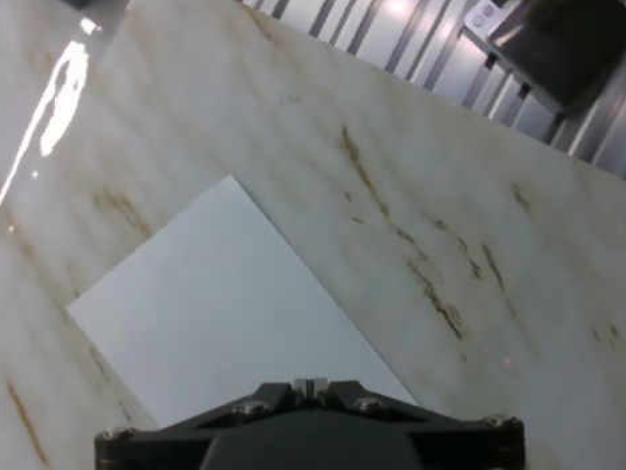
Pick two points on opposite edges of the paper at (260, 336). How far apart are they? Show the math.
Physical size ~ 20.6 cm
Endpoints: (157, 421), (321, 287)
Size in the image = sqrt((321 - 157)**2 + (421 - 287)**2) = 212 px
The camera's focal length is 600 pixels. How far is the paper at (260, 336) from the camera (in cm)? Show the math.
Depth = focal length * physical size / size in the image = 600 * 20.6 / 212 = 58.3 cm
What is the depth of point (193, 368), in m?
0.585
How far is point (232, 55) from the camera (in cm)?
57.2
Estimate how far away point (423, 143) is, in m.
0.561
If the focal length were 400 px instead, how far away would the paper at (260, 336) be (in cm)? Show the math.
Depth = focal length * physical size / size in the image = 400 * 20.6 / 212 = 38.9 cm
